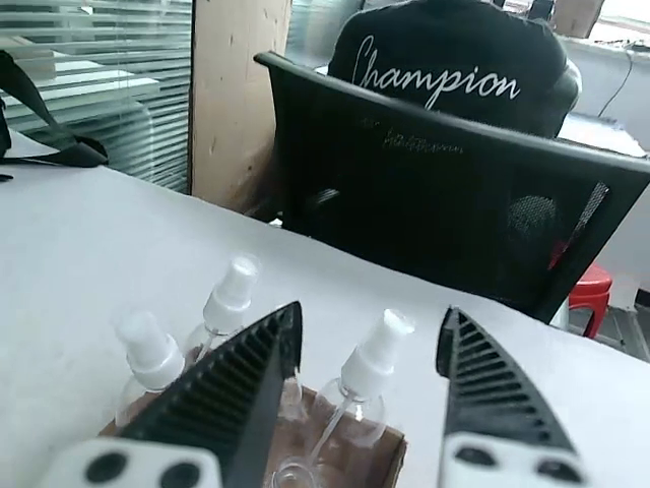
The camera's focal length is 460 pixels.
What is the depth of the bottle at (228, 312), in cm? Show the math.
Real size ≈ 2.4 cm
Edges: (206, 302), (243, 320)
Size in the image = √((243 - 206)² + (320 - 302)²) = 41 px
Distance from the camera = focal length × real size / size in the image = 460 × 2.4 / 41 = 26.9 cm
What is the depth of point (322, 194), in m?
0.632
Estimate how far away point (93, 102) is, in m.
0.859
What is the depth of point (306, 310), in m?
0.445
